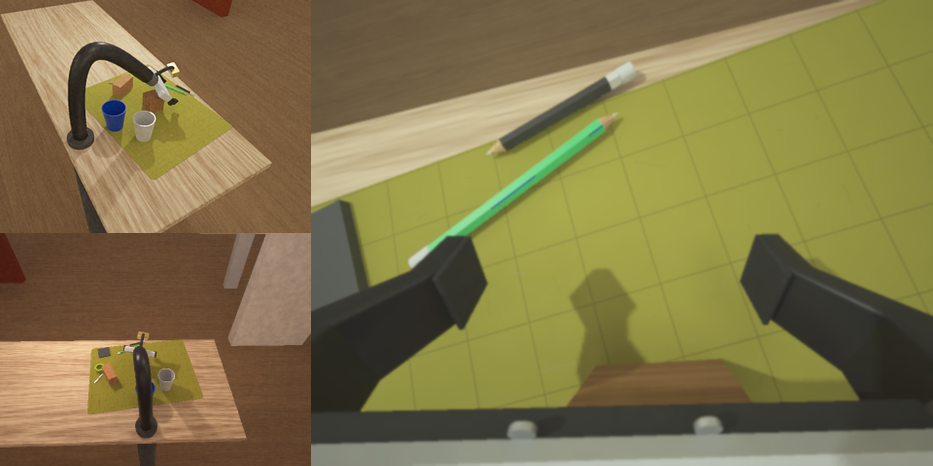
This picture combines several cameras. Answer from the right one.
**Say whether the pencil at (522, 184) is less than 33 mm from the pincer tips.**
No.

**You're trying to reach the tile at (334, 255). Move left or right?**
Should be left.

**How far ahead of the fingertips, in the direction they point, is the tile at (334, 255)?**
2.1 in ahead.

